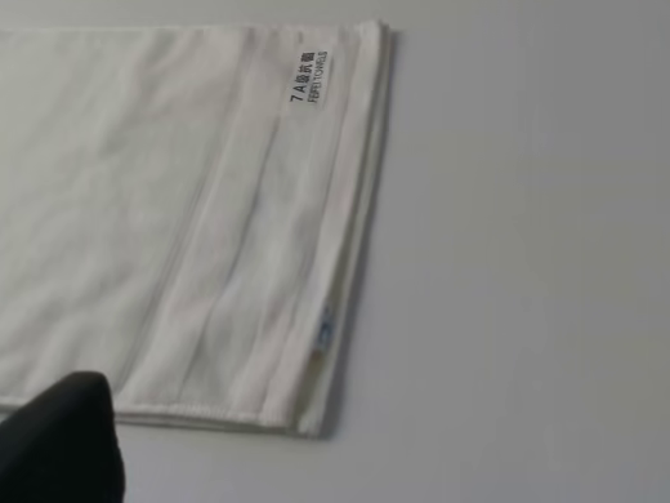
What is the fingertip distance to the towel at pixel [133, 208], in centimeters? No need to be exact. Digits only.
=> 43
